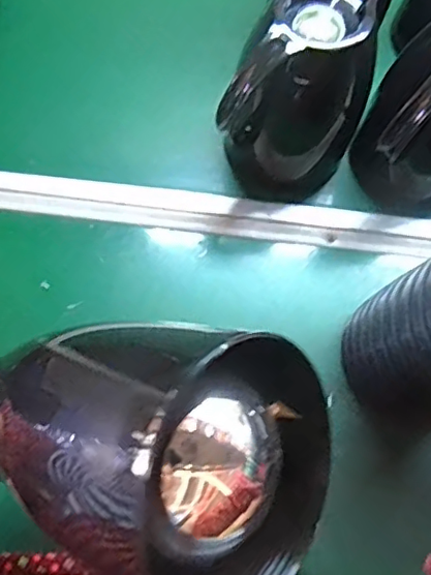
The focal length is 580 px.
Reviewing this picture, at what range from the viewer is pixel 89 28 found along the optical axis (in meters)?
0.81

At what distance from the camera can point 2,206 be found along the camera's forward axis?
1.976 ft

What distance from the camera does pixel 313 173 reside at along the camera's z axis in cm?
61.5

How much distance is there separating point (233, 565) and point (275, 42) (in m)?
0.35

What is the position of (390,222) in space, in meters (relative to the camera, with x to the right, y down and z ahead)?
(0.177, -0.067, 0.614)

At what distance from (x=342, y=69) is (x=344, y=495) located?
37.7 centimetres

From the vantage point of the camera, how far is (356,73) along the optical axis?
50.2 cm

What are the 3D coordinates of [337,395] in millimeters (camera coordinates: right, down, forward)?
(113, 101, 567)

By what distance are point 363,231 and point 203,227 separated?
0.16 meters

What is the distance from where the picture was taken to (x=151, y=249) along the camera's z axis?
0.60 meters

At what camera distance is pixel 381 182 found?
2.048 ft

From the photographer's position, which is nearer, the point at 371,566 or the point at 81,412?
the point at 81,412

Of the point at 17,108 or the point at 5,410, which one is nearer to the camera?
the point at 5,410

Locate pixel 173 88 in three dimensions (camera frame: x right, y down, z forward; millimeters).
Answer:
(-70, -319, 923)

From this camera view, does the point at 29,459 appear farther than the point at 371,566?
No

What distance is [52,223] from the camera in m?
0.60

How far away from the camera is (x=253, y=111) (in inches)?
20.89

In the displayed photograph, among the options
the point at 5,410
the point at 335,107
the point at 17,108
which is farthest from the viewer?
the point at 17,108

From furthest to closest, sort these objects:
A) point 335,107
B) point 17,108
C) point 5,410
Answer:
point 17,108
point 335,107
point 5,410

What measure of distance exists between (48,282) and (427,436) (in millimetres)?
386

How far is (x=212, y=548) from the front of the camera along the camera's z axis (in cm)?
27.8

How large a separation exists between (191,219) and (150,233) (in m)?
0.04
